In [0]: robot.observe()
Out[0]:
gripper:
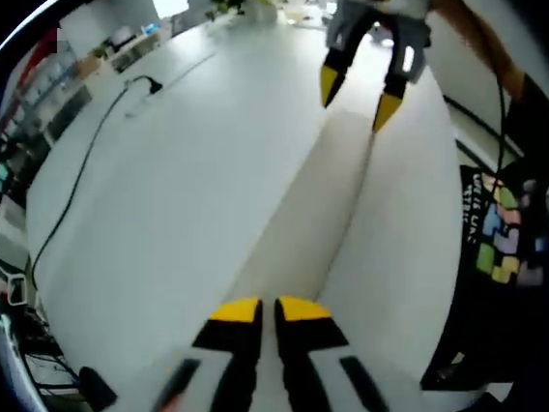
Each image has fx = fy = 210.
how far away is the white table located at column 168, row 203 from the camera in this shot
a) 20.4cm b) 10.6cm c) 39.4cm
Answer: a) 20.4cm
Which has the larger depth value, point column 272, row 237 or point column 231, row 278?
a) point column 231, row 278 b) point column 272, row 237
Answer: a) point column 231, row 278
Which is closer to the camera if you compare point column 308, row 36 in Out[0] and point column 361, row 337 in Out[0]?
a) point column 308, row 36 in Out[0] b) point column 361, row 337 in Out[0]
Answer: b) point column 361, row 337 in Out[0]
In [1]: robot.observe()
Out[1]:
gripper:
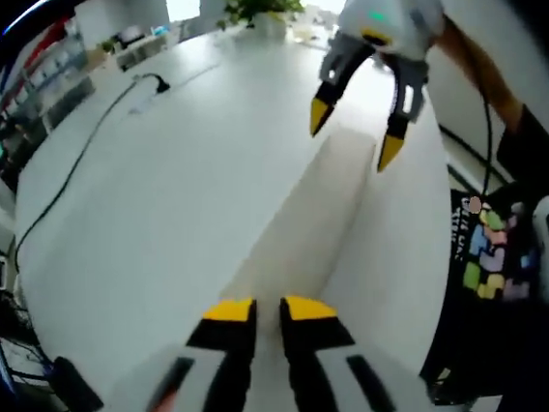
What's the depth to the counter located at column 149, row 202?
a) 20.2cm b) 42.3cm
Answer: a) 20.2cm
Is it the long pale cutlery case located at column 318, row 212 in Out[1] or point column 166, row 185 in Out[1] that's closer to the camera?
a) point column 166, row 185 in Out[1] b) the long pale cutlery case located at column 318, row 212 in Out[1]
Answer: b) the long pale cutlery case located at column 318, row 212 in Out[1]
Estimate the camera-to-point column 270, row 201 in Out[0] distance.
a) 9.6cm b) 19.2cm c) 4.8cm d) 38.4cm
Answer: b) 19.2cm
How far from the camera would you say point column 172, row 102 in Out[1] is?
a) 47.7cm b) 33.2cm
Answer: b) 33.2cm
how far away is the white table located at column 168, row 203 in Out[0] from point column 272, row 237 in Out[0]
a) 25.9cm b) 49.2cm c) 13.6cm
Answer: c) 13.6cm
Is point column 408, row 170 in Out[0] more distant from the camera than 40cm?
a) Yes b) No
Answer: b) No
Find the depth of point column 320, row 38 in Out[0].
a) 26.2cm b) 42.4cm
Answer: b) 42.4cm
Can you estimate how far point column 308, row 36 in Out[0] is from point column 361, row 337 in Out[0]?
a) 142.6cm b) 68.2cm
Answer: b) 68.2cm
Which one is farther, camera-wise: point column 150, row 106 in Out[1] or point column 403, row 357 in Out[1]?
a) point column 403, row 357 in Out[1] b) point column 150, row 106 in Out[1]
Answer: b) point column 150, row 106 in Out[1]
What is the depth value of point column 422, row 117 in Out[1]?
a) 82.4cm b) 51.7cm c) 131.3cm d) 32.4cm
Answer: d) 32.4cm
